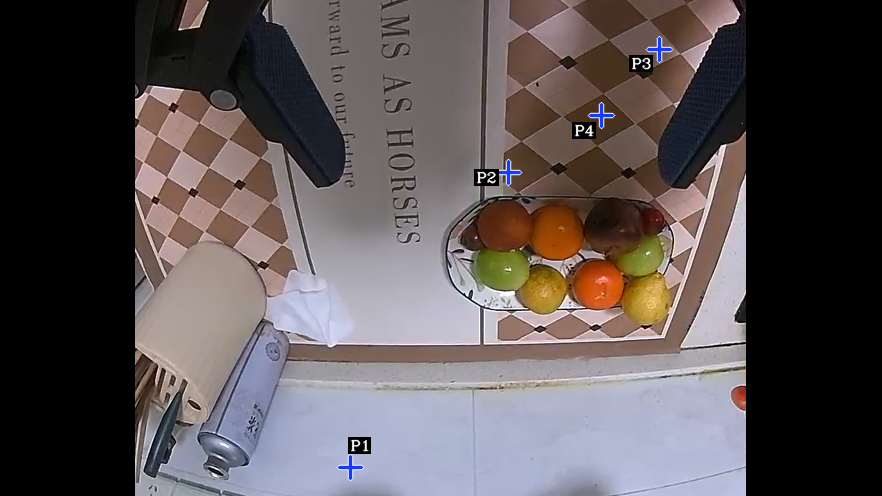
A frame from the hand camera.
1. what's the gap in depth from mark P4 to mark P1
71 millimetres
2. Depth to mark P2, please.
421 millimetres
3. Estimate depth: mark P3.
327 millimetres
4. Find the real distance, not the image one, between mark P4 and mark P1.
517 millimetres
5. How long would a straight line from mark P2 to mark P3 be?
218 millimetres
